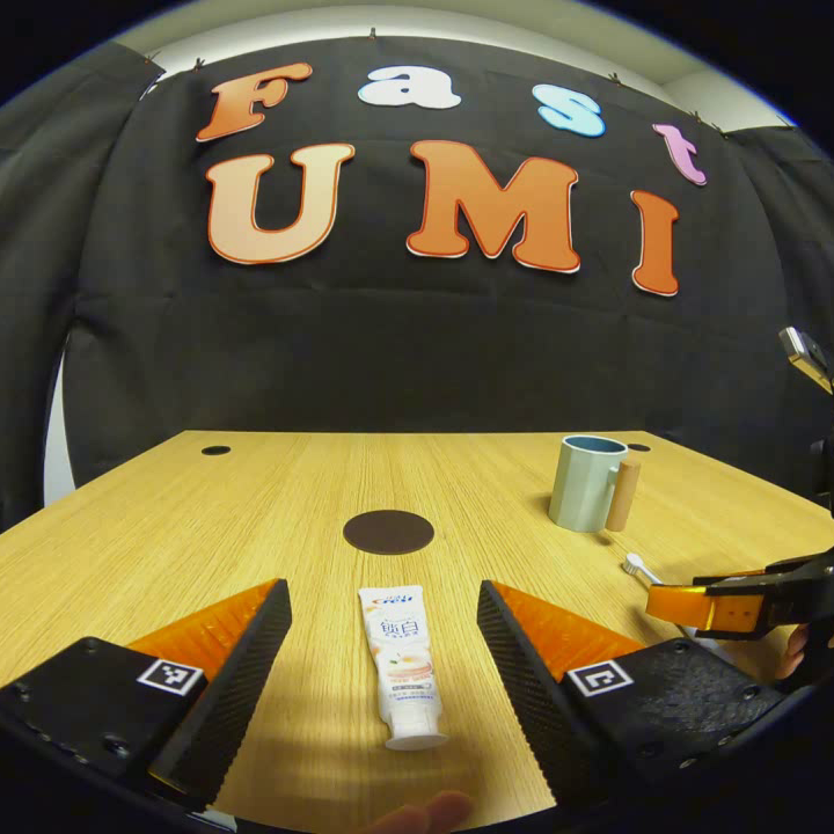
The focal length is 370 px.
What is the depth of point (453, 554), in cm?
34.8
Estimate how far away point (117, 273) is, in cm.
54.8
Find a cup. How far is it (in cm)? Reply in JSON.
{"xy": [587, 481], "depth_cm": 36.6}
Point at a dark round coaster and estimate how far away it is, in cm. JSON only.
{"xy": [387, 532], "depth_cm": 39.3}
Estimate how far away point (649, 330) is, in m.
0.733
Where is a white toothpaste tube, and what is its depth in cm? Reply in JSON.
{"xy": [401, 665], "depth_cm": 19.3}
